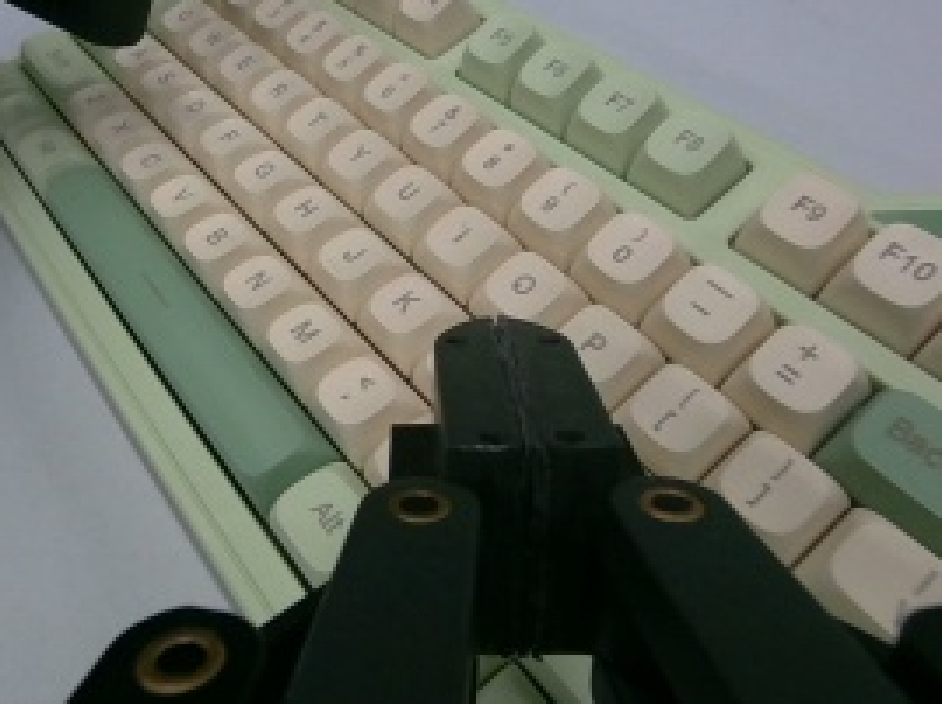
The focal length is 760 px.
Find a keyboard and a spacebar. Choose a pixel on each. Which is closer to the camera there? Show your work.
Keyboard: at (365, 166), depth ≈ 17.7 cm
Spacebar: at (264, 436), depth ≈ 14.2 cm
Compare the depths: 14.2 < 17.7
Closer: spacebar
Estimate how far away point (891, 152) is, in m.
0.194
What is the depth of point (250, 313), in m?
0.158
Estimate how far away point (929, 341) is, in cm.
12.7
